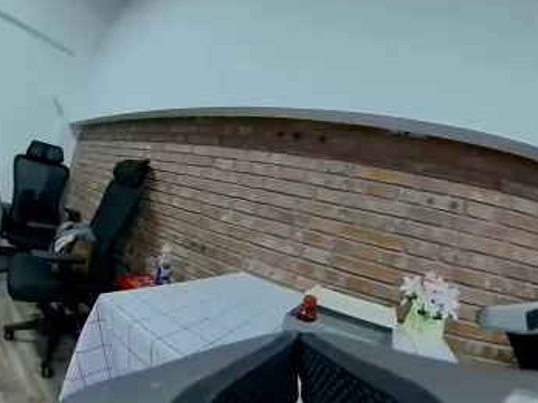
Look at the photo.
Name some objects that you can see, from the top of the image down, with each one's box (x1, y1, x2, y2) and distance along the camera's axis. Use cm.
- clear plastic bottle: [155, 243, 172, 285]; 98.9 cm
- red object: [116, 274, 155, 290]; 100.3 cm
- red object: [296, 294, 318, 322]; 48.3 cm

